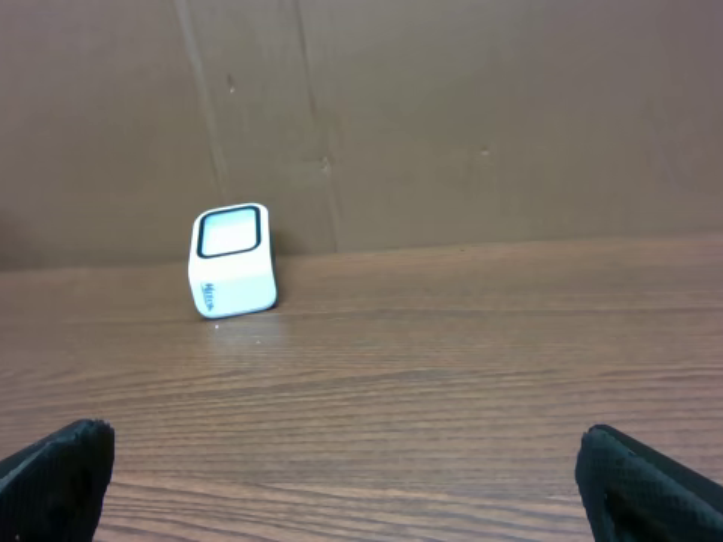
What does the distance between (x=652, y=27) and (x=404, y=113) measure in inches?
10.40

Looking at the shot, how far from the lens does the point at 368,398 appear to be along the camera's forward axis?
15.32 inches

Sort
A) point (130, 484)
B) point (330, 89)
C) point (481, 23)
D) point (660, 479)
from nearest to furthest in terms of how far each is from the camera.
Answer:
1. point (660, 479)
2. point (130, 484)
3. point (481, 23)
4. point (330, 89)

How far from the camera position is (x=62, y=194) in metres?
0.70

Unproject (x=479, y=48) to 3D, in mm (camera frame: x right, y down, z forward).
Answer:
(128, -241, 531)

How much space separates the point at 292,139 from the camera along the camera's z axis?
609 mm

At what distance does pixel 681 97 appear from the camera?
0.53 metres

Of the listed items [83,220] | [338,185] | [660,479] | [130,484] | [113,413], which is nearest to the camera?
[660,479]

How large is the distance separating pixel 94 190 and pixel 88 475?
705 millimetres

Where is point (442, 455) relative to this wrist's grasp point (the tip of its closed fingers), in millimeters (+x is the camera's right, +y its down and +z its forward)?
(57, 89, 234)

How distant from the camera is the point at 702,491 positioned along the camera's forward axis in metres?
0.07

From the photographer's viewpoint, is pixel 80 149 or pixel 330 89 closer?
pixel 330 89

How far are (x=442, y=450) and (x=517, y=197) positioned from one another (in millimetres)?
369

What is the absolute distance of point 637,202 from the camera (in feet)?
1.91

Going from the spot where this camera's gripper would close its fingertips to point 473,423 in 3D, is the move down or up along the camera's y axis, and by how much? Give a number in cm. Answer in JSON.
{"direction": "down", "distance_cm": 7.5}

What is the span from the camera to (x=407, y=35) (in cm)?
53.5

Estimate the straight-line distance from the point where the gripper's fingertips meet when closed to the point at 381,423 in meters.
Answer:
0.28

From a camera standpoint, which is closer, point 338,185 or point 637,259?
point 637,259

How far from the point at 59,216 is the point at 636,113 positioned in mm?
781

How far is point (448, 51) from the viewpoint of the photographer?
1.763 ft

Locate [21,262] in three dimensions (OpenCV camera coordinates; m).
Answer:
(-0.551, -0.013, 0.769)

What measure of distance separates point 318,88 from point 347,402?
14.75 inches

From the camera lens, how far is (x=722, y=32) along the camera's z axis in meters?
0.49

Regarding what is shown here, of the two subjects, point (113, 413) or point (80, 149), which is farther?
point (80, 149)

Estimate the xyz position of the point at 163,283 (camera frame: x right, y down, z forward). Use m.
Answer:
(-0.261, 0.017, 0.636)

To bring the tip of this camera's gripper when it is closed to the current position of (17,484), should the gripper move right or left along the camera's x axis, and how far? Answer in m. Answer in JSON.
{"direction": "left", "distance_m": 0.046}

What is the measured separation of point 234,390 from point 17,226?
56.0cm
